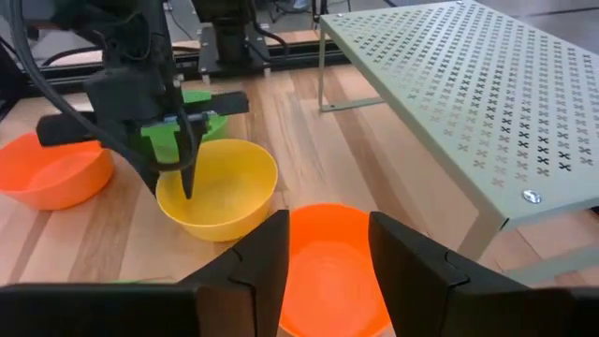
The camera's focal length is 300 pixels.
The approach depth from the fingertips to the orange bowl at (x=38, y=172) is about 0.248 metres.
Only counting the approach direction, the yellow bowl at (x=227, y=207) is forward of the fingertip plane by 0.202 metres.
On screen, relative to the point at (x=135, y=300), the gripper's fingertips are higher.
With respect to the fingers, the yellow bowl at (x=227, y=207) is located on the left.
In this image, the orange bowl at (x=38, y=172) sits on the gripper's left.
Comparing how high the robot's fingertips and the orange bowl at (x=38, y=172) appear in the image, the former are lower.
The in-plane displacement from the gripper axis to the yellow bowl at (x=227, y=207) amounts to 0.094 metres to the left and 0.100 metres down.
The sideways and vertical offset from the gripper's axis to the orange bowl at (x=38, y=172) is 0.336 metres to the left and 0.076 metres down.
